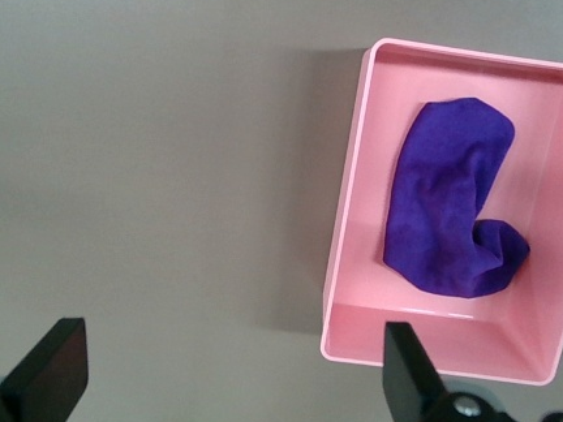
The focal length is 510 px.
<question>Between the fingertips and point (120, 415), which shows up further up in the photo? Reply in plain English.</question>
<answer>The fingertips are further up in the photo.</answer>
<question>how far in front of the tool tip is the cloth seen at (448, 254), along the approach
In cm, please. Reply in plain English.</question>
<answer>Roughly 38.1 cm.</answer>
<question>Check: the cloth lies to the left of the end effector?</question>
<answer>no</answer>
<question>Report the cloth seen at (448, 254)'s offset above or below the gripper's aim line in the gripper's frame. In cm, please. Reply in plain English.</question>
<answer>The gripper should go 10.2 cm down.</answer>
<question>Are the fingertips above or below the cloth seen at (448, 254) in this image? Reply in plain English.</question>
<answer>The fingertips appear below the cloth seen at (448, 254) in the image.</answer>
